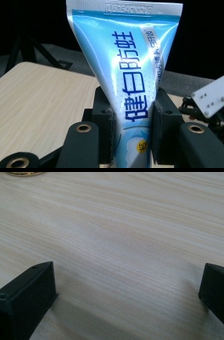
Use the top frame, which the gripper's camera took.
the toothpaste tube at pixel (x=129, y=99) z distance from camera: 0.084 m.
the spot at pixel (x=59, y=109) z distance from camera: 0.419 m.
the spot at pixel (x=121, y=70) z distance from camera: 0.087 m.
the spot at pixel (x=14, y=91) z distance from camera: 0.451 m.
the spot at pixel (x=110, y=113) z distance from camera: 0.077 m.
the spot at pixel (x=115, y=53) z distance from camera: 0.089 m.
